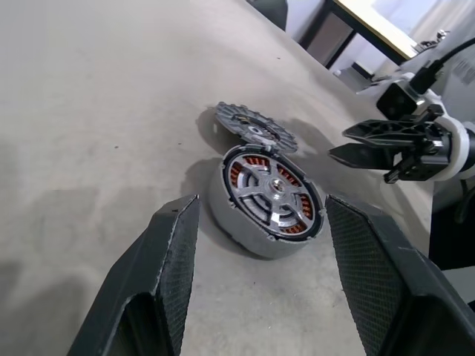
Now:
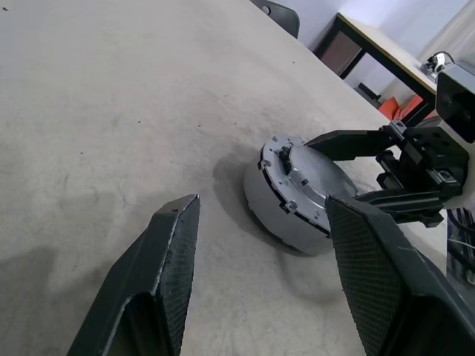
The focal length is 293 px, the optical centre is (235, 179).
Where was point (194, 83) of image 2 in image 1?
[174, 96]
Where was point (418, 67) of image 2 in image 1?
[413, 47]
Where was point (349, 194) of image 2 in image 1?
hidden
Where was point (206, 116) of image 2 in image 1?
[187, 131]
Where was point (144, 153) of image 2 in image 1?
[123, 181]
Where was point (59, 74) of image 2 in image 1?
[33, 104]
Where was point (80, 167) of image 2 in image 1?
[59, 205]
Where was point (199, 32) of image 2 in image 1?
[179, 36]
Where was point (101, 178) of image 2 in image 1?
[80, 214]
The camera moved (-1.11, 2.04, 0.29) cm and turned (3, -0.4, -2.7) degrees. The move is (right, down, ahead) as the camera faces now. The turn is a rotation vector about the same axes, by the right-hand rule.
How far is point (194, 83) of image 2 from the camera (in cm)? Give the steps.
Same point in image 1: (174, 96)
Lens distortion: small
Corrected for the turn = (174, 96) rotated by (-3, 0.4, 2.7) degrees = (180, 110)
Shift in y = 110 - 83 = 27 px
Pixels from centre = 110 - 179 = -69 px
Depth = (focal length * move down - pixels from centre * move ahead) / shift = (293 * 2.04 - (-69) * 0.29) / 27 = (597.72 - (-20.01)) / 27 = 617.73 / 27 = 22.9 cm
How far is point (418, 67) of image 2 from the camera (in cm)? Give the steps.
Same point in image 1: (413, 47)
Lens distortion: too large to triangulate
Depth by eye ~ 132.8 cm
